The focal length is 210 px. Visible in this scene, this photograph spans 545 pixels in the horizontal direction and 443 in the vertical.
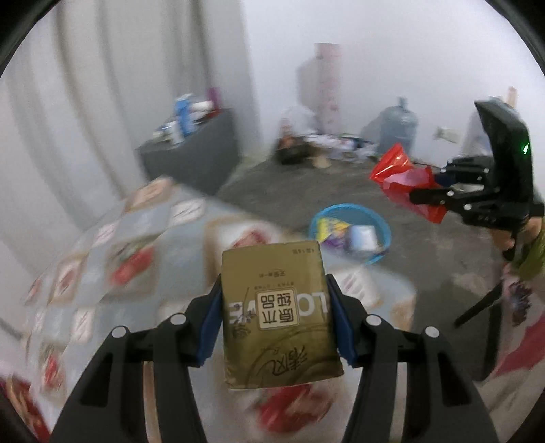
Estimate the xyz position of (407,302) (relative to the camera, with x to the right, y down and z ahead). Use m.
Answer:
(0.169, 0.092, 0.212)

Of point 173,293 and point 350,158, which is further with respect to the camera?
point 350,158

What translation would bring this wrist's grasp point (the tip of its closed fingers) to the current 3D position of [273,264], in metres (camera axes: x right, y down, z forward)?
(0.001, -0.017, -0.027)

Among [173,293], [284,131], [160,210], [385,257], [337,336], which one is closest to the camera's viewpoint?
[337,336]

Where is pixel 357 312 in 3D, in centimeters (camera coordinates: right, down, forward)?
(3.7, 3.7, 8.1)

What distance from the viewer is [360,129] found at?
1.36m

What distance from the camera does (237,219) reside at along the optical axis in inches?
13.21

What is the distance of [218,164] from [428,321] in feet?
4.16

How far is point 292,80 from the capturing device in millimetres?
1269

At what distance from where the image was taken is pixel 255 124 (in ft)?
4.01

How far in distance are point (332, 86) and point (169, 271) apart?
4.779 ft

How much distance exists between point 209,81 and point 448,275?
1.74 m

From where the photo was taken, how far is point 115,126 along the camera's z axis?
675 millimetres

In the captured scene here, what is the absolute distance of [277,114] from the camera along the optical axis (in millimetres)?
1316

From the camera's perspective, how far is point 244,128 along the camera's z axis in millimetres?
1258

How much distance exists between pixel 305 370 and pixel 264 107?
1.39 m

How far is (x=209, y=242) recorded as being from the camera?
1.004 ft

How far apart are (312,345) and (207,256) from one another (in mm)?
238

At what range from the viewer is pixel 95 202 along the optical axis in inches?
29.14

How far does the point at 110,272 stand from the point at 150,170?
819mm

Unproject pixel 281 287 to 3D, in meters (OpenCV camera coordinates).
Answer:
(0.004, 0.028, 0.096)

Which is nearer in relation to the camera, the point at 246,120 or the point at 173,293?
the point at 173,293

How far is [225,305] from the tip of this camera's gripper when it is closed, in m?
0.04

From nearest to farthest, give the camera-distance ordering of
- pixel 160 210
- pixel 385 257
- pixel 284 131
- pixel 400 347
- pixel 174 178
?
1. pixel 400 347
2. pixel 160 210
3. pixel 385 257
4. pixel 174 178
5. pixel 284 131

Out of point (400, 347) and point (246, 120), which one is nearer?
point (400, 347)

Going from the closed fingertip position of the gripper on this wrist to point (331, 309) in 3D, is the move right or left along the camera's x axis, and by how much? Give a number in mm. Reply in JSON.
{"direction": "right", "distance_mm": 28}

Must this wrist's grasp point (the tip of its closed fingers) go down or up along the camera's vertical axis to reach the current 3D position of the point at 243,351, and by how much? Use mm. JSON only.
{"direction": "down", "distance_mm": 19}
